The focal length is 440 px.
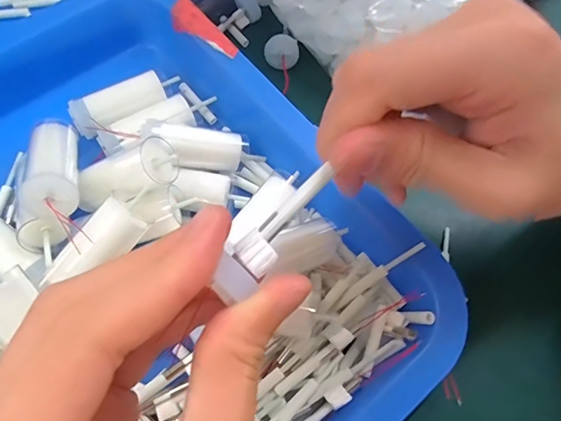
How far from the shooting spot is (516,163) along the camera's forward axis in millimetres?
129

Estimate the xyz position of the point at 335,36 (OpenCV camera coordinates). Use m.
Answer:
(0.031, -0.097, 0.247)

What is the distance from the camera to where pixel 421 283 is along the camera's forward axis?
191mm

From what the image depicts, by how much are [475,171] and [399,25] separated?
5.35 inches

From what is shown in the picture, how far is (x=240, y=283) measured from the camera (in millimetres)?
112

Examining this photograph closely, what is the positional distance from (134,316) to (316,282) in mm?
124

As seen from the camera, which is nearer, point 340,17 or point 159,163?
point 159,163

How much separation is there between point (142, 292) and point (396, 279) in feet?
0.452

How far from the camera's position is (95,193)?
0.197 m

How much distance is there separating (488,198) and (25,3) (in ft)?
0.997

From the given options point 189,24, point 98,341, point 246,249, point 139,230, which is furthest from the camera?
point 189,24

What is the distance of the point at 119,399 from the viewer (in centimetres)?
12.4

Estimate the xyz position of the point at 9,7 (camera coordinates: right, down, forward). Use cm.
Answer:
(-17.3, -13.0, 28.1)

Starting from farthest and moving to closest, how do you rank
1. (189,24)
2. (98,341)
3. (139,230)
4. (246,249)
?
(189,24)
(139,230)
(246,249)
(98,341)

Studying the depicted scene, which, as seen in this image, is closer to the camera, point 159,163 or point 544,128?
point 544,128

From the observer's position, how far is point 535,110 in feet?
0.387

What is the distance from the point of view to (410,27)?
0.234 metres

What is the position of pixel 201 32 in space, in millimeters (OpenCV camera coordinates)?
(-42, -95, 235)

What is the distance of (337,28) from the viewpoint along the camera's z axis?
0.245 metres

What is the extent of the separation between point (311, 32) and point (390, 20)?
0.047 meters

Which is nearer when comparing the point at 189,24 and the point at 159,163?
the point at 159,163

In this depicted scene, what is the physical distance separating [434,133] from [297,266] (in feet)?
0.285

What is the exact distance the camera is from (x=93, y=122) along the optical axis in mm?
224
